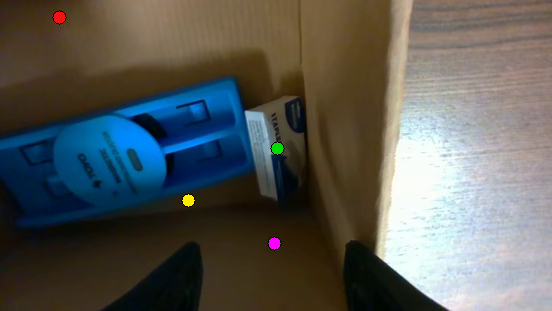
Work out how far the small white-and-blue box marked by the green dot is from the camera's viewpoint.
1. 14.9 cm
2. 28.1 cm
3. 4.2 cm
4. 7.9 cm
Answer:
1.
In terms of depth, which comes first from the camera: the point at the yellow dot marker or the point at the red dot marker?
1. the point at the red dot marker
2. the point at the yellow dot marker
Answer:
1.
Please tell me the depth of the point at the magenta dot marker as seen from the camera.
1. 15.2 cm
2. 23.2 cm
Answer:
1.
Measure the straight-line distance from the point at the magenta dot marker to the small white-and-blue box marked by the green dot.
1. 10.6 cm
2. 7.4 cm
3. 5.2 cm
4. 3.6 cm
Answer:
3.
